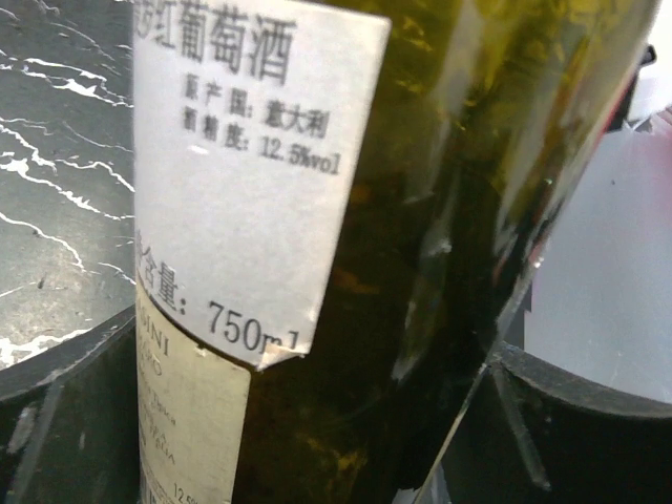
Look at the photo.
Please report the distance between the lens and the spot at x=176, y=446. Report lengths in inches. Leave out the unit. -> 3.1
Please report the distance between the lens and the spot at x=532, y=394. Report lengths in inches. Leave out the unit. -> 3.2
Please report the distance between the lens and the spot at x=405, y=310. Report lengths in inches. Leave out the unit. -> 2.4
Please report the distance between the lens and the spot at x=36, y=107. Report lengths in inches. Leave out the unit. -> 9.9
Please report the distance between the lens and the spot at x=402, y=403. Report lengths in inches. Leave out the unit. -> 2.7
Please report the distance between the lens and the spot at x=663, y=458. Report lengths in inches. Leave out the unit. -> 2.1
